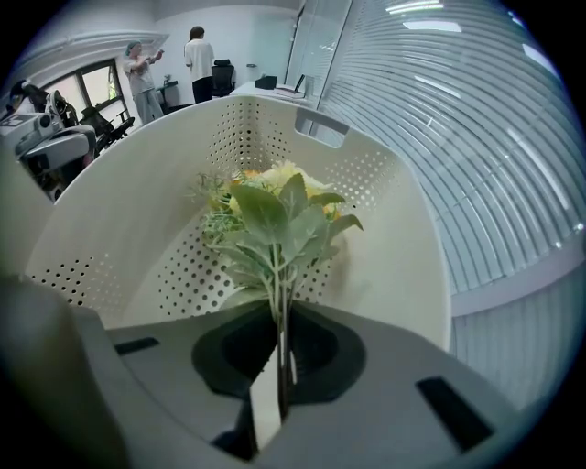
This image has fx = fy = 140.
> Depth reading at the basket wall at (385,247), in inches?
4.6 inches
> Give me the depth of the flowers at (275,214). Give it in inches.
4.0 inches
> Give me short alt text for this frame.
Gripper camera view of a leafy bouquet at a light-coloured plastic basket in a bright room.
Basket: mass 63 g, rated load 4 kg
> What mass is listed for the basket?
63 g
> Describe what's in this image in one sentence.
A fisheye view from a gripper shows a bunch of flowers with green leaves at a pale perforated basket, with two people standing in a bright office-like room behind it.
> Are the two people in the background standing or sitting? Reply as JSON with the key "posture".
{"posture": "standing"}
